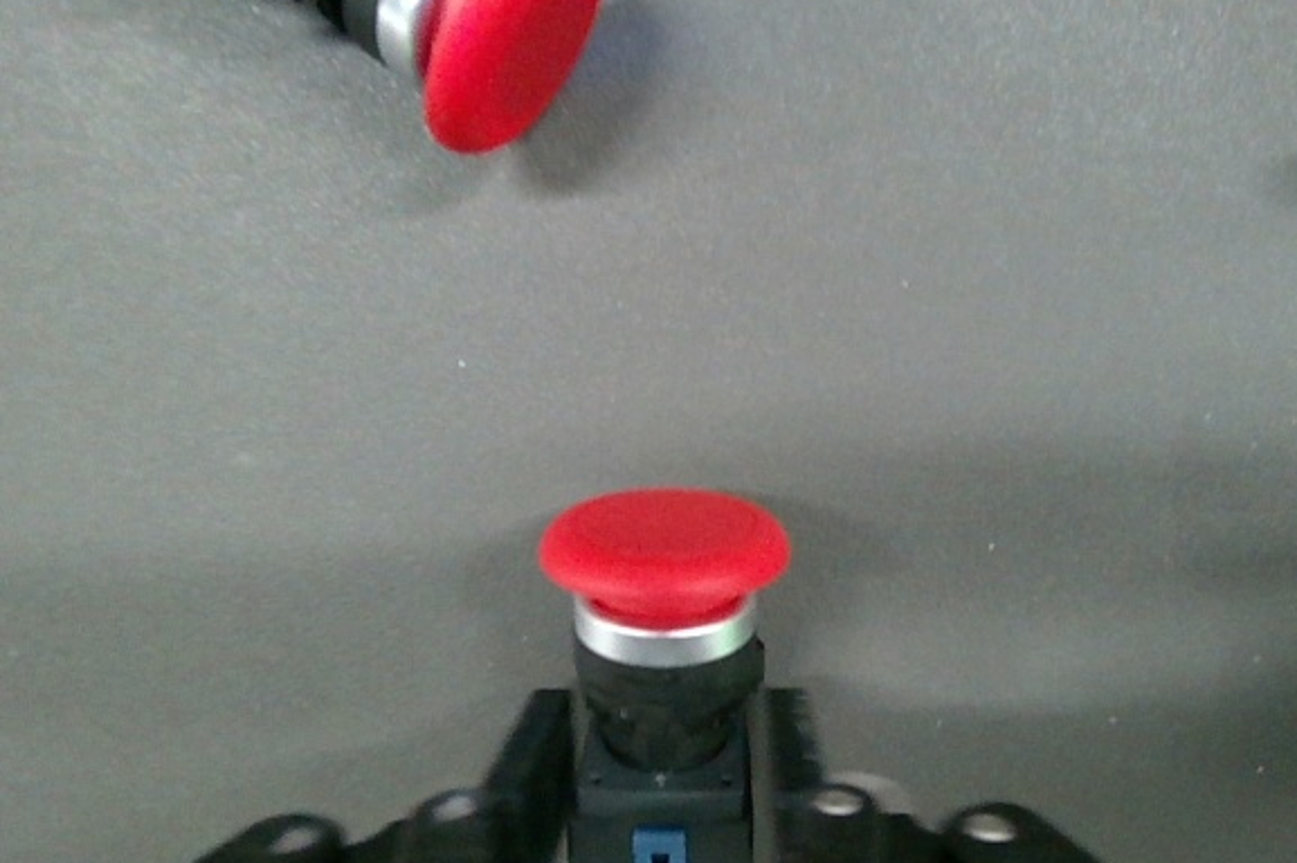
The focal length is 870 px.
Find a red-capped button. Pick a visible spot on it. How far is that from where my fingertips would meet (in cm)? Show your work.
Where the fingertips would meet: pixel (671, 777), depth: about 16.4 cm
Red-capped button: pixel (666, 556), depth: about 12.9 cm
Forward = object depth - fingertip depth = 12.9 - 16.4 = -3.5 cm
Right of the fingertips: about 0.1 cm
Down from the fingertips: about -4.6 cm
Distance = sqrt(forward^2 + right^2 + down^2) = sqrt((-3.5)^2 + 0.1^2 + (-4.6)^2) = 5.8 cm
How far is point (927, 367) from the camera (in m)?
0.16
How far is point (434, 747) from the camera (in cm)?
17.2
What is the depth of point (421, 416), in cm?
16.0
